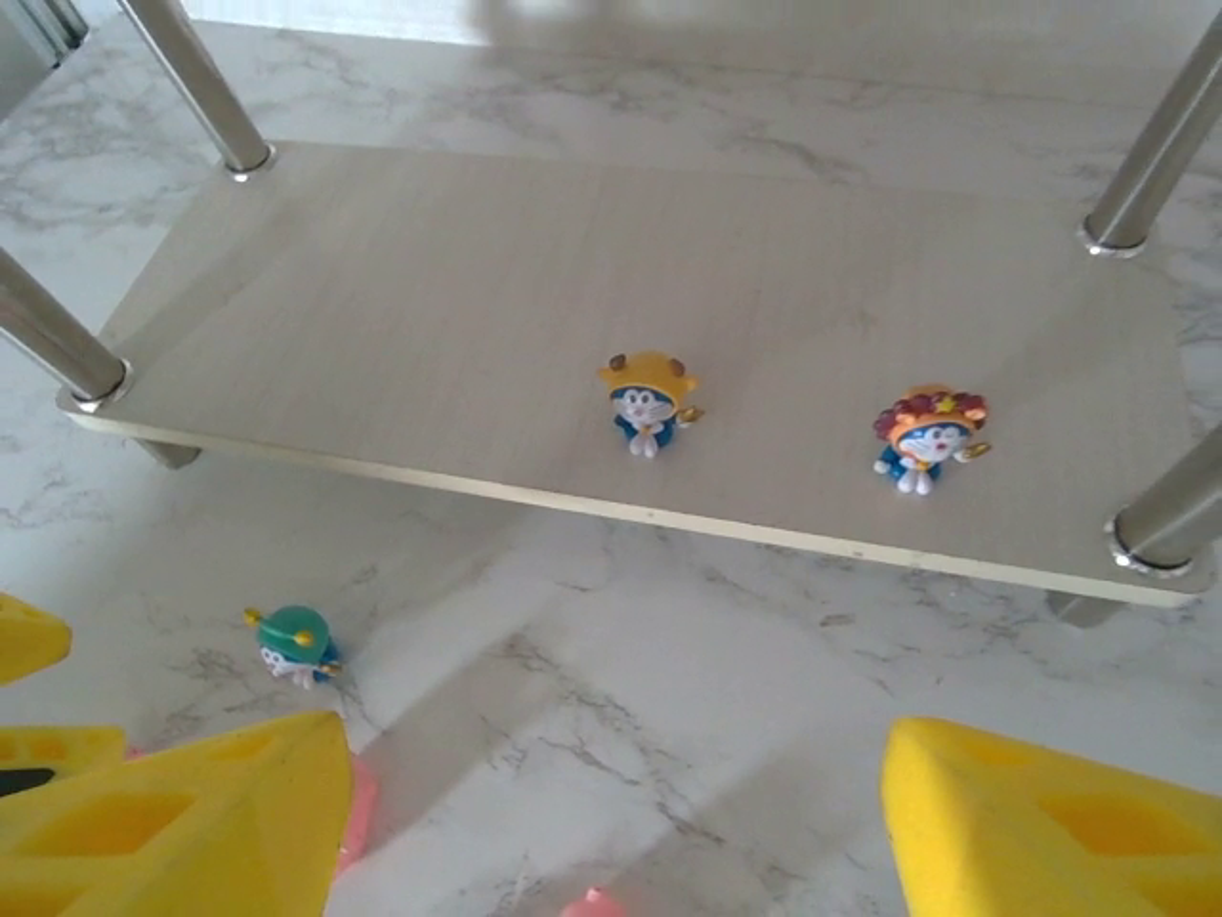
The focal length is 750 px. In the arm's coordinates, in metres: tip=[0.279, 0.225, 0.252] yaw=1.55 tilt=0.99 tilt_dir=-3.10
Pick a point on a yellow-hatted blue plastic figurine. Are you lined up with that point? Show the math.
Yellow-hatted blue plastic figurine: at (652, 383)
Where the gripper would land if lowered straight down: (672, 878)
Offset right in the picture ≈ 0.001 m
Offset up in the picture ≈ 0.157 m
Picture right, in the arm's axes = (cos(yaw), sin(yaw)) = (cos(1.55), sin(1.55)) = (0.021, 1.000)
Picture up, in the arm's axes = (-sin(yaw), cos(yaw)) = (-1.000, 0.021)
Move = offset right * picture right + offset up * picture up = 0.001 * (0.021, 1.000) + 0.157 * (-1.000, 0.021) = (-0.157, 0.004) m
Target = tip + move = (0.279, 0.225) + (-0.157, 0.004) = (0.122, 0.229) m
Distance to move = sqrt((-0.157)^2 + 0.004^2) = 0.157 m
Lined up (within 0.02 m)? 0.157 >= 0.02, so no
